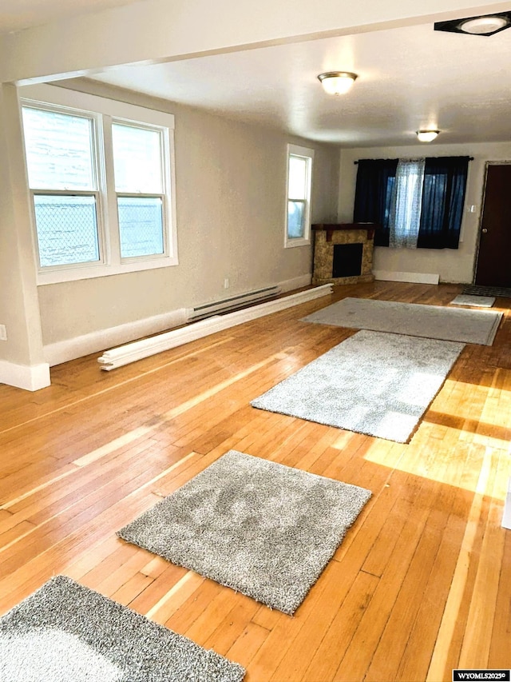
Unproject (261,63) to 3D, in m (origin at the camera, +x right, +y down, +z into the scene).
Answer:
(0.04, -2.01, 3.66)

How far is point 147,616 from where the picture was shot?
1700 millimetres

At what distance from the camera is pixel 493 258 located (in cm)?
854

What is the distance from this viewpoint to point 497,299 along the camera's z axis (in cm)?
753

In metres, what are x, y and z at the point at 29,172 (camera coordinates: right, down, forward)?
(-1.74, -1.30, 3.89)

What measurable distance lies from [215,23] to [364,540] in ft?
7.87

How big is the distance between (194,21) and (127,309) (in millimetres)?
2984

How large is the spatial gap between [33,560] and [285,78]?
3818 mm

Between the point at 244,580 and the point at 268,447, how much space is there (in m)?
1.08

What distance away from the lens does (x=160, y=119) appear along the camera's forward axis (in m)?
4.95

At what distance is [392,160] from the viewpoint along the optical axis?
8.77 m

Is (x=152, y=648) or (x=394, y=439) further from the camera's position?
(x=394, y=439)

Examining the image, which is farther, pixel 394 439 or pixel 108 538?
pixel 394 439

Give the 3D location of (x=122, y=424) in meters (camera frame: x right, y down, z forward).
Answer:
(-0.84, 0.53, 3.17)

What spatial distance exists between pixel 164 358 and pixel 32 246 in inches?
58.2

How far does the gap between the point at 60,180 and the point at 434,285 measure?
6692mm

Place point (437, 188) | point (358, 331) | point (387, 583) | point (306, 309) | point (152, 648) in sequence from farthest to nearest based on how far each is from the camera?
point (437, 188) > point (306, 309) > point (358, 331) > point (387, 583) > point (152, 648)

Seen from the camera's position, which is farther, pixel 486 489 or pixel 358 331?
pixel 358 331

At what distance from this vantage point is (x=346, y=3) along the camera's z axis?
80.4 inches

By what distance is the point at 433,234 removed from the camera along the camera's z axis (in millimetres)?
8719

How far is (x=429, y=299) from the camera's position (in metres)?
7.48

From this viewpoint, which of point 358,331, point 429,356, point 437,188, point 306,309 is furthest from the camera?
point 437,188

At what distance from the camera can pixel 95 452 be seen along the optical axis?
9.25 feet
